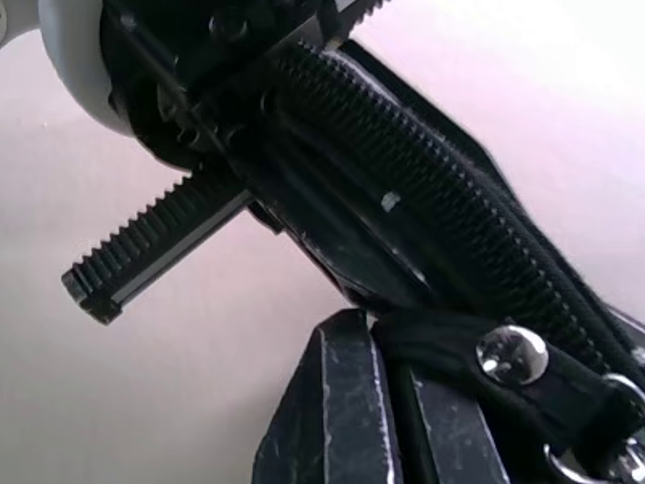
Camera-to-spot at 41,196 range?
24.9 centimeters

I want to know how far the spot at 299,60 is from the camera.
10.6 centimeters

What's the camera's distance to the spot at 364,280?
9.5 centimeters

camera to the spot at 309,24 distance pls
11.2 centimeters

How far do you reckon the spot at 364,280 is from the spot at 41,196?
19.4 centimeters

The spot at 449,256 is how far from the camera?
8.8 centimeters

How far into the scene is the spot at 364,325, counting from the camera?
8.8 centimeters

